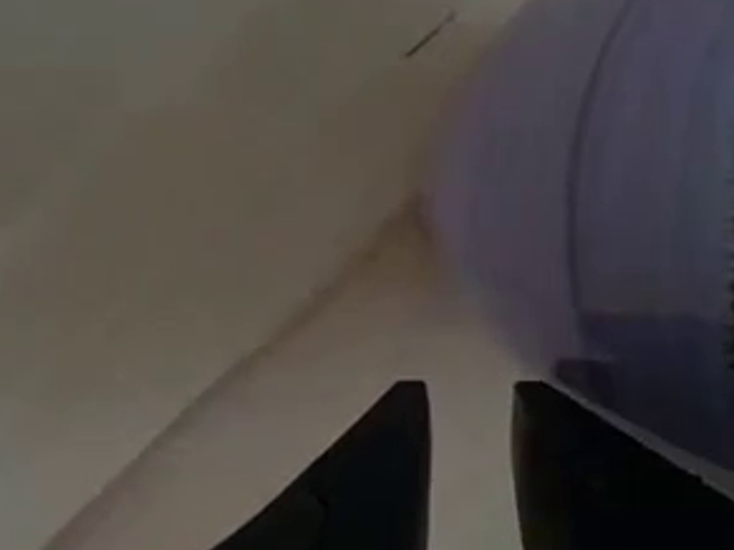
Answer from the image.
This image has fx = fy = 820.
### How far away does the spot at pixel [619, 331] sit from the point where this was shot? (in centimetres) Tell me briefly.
9.2 cm.

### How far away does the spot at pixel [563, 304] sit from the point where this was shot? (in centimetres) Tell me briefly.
10.3 cm.

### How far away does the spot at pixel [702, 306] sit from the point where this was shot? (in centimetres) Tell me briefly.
7.7 cm.

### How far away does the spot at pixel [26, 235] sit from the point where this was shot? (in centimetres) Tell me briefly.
14.5 cm.

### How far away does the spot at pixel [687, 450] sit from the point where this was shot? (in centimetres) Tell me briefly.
8.8 cm.

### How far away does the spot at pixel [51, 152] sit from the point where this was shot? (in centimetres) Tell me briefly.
14.5 cm.

